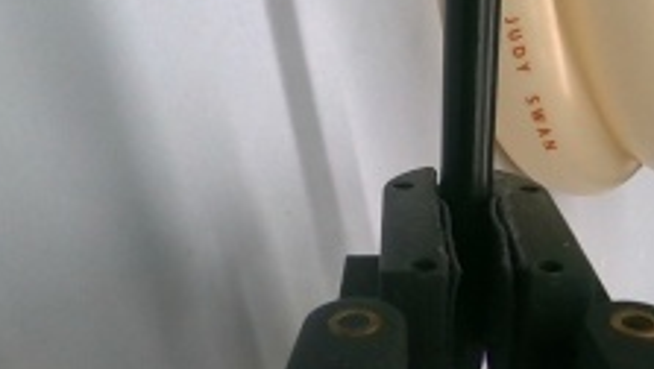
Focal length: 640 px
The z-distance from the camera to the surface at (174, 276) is 101 mm.
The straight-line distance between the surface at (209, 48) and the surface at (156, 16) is 10 mm.
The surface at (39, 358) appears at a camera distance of 86 mm.
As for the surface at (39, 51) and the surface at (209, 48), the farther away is the surface at (209, 48).
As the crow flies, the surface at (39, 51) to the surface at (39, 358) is 41 mm.
